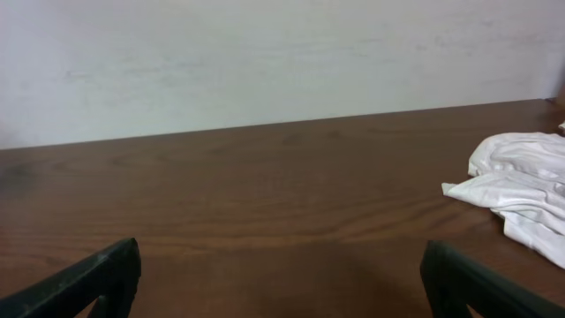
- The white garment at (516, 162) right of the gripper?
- Yes.
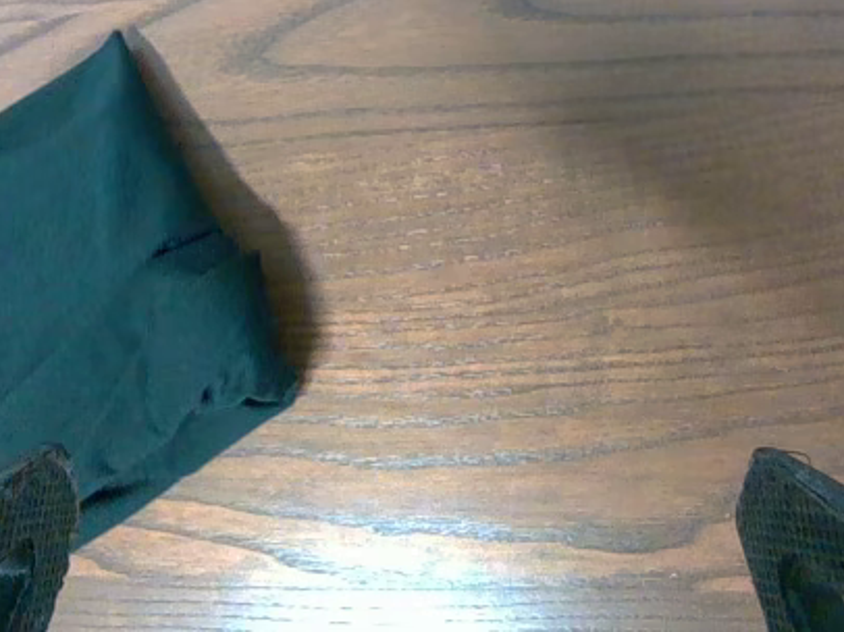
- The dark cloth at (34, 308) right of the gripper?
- No.
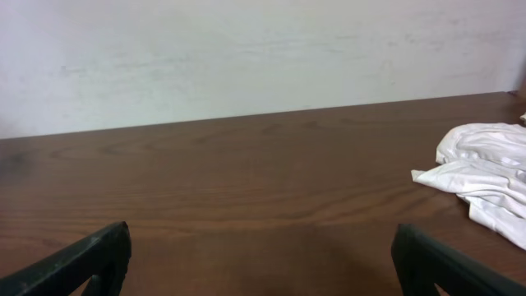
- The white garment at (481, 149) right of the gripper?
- Yes.
